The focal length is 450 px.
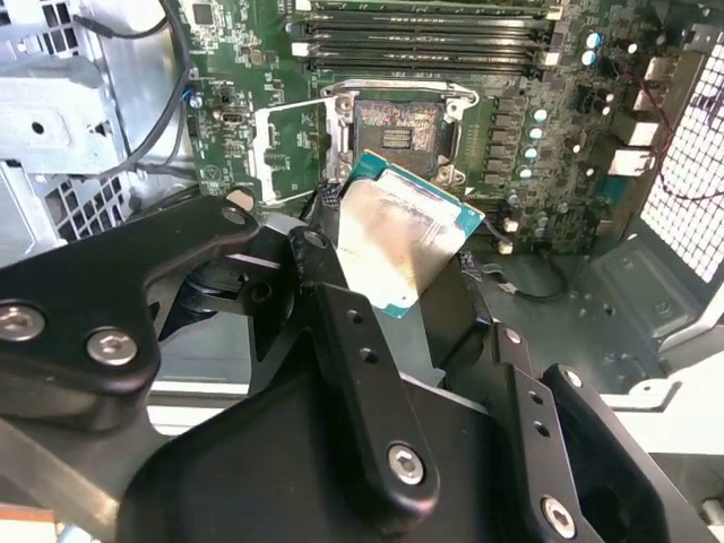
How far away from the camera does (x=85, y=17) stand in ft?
0.907

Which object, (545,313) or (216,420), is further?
(545,313)

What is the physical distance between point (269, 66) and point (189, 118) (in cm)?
6.7

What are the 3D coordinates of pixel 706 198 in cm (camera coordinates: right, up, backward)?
(18.8, 3.8, -24.0)

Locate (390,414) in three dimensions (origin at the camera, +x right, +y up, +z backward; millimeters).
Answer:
(5, -22, -68)

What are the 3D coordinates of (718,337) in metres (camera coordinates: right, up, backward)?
(0.180, -0.034, -0.223)

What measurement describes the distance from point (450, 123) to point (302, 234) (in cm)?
21.9

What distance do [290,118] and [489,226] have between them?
163mm

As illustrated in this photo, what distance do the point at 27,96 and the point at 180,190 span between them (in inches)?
5.39

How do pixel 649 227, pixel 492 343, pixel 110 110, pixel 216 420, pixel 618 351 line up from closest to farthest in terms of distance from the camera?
pixel 216 420
pixel 492 343
pixel 110 110
pixel 618 351
pixel 649 227

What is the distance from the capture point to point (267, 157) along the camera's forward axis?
31.8cm

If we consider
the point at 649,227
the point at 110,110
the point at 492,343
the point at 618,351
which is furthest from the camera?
the point at 649,227

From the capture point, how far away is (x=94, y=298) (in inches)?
2.60

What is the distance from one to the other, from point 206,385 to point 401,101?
20.8 centimetres

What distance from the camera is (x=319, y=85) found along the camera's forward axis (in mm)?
289

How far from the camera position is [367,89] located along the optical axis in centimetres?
28.8

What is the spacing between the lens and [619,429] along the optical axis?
0.099 metres

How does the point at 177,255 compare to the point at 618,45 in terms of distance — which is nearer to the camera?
the point at 177,255

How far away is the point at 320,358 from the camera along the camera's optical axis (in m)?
0.080

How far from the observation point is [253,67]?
28.3 centimetres

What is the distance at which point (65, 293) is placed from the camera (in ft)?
0.210

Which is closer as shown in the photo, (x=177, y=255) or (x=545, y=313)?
(x=177, y=255)
